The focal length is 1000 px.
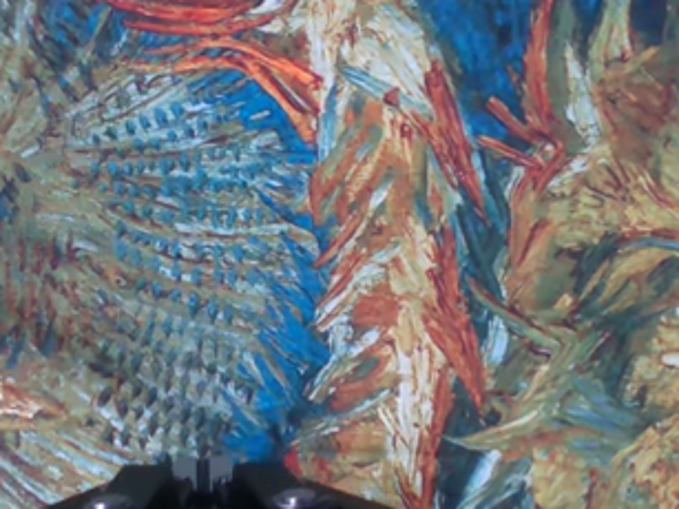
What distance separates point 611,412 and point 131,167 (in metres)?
0.23

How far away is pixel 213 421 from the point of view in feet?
1.40

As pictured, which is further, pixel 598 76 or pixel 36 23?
pixel 598 76

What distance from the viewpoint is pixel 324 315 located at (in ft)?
1.42

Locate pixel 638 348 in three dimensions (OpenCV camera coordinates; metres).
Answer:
(0.126, 0.039, 0.449)

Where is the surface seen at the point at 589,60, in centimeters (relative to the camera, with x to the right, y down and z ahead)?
(10.7, -8.4, 44.3)

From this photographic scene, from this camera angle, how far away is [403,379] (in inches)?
17.16

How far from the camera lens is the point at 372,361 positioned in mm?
434

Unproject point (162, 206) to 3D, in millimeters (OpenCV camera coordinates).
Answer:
(-75, -20, 422)

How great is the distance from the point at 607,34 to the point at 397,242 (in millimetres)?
127

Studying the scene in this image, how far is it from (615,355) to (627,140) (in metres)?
0.09

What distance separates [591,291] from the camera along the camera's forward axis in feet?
1.46

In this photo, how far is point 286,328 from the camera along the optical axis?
0.43m

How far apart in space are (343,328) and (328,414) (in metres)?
0.04

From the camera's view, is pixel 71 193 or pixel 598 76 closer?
pixel 71 193

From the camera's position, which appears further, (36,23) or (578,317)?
(578,317)

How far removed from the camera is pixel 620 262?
447mm

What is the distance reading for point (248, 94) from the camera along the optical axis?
42.5 cm

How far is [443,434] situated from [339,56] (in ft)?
0.55

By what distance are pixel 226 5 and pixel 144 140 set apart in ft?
0.22

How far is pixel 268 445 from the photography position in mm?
428
